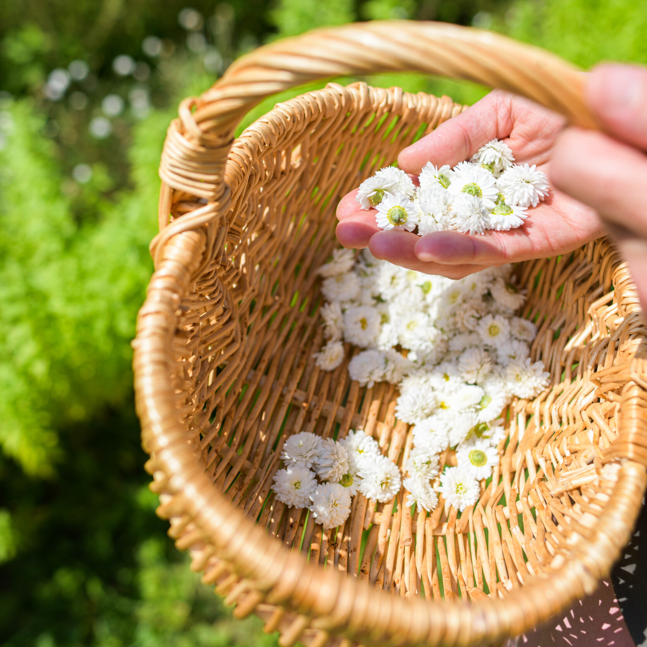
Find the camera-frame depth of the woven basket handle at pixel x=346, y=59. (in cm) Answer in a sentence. From the viewpoint of this photo, the woven basket handle at pixel x=346, y=59 is 27.7cm away.
